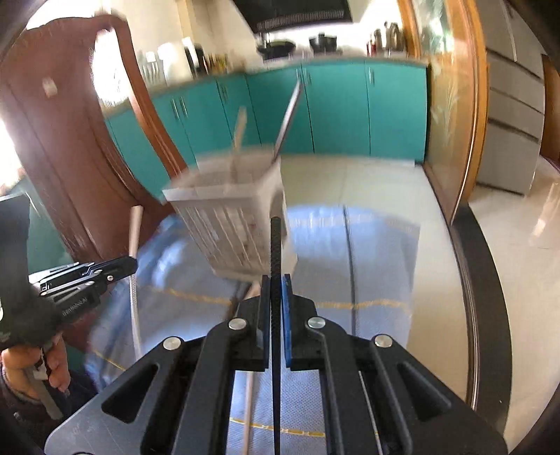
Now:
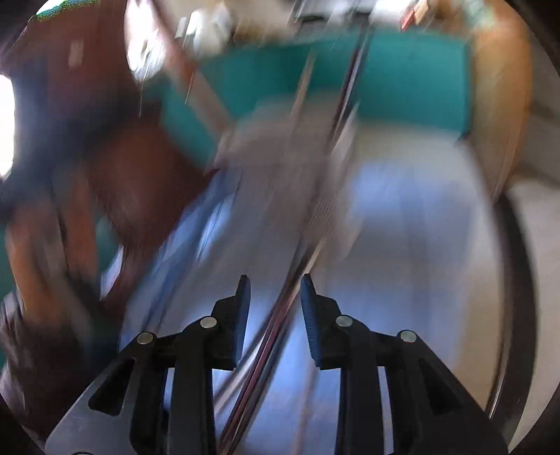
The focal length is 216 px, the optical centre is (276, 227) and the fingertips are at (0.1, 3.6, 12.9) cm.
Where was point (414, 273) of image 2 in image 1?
[356, 297]
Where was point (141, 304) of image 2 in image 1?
[102, 334]
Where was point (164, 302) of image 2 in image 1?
[125, 330]
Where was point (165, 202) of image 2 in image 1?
[124, 234]
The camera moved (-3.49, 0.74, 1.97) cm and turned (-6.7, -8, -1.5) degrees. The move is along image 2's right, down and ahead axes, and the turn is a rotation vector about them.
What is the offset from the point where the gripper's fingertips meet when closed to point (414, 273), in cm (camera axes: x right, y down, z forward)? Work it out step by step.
In image 1: (356, 297)
Lens distortion: too large to triangulate
Depth by eye ≈ 22.0 cm
Right of the camera ≈ 16.8 cm
Down from the camera ≈ 5.7 cm
Offset = (right, down, depth) - fingertips = (16.8, 5.7, 22.0) - (0.1, 3.6, 12.9) = (16.7, 2.1, 9.1) cm
If I closed now, would that point be between the fingertips? no
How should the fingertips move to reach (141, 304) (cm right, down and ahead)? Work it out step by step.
In image 1: (102, 334)
Lens distortion: too large to triangulate
Depth by eye ≈ 26.2 cm
Right of the camera ≈ -20.4 cm
Down from the camera ≈ 11.6 cm
Offset = (right, down, depth) - fingertips = (-20.4, 11.6, 26.2) - (0.1, 3.6, 12.9) = (-20.5, 8.0, 13.3) cm
If I closed now, would that point be between the fingertips? no
